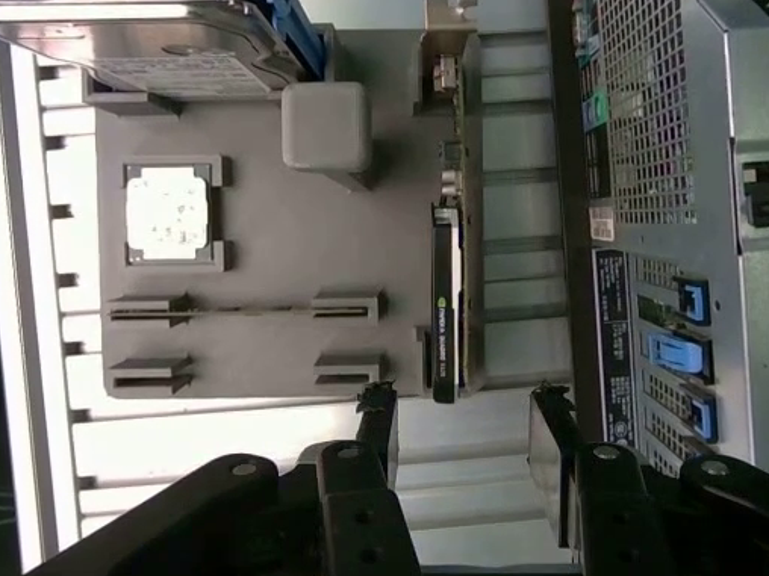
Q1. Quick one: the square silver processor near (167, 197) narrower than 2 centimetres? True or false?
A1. false

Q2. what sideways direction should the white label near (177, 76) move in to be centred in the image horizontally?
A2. right

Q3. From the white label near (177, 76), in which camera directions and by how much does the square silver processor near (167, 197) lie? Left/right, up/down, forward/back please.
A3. left 2.9 centimetres / down 5.1 centimetres / forward 5.4 centimetres

